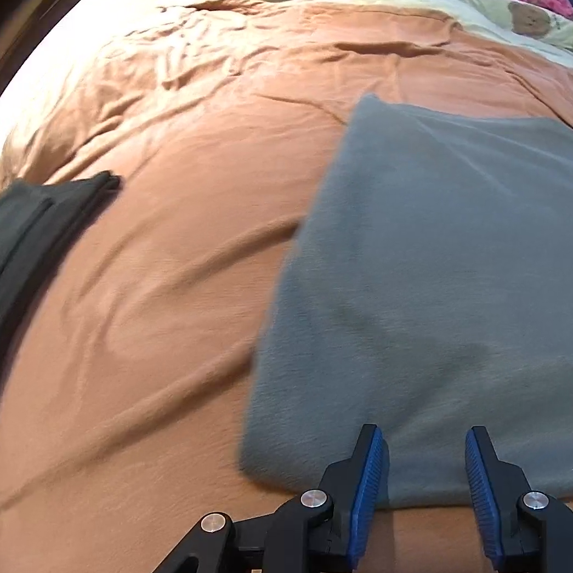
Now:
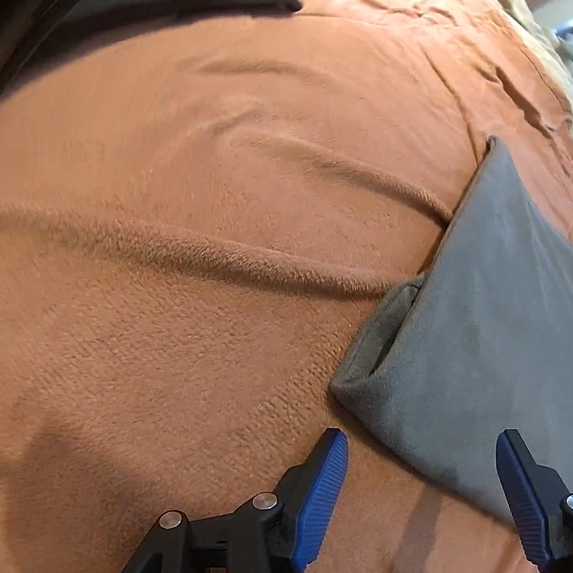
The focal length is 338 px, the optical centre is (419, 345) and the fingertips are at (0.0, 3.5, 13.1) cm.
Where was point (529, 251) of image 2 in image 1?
[452, 164]
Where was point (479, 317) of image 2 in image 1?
[377, 289]
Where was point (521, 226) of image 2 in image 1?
[423, 151]
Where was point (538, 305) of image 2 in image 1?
[498, 212]
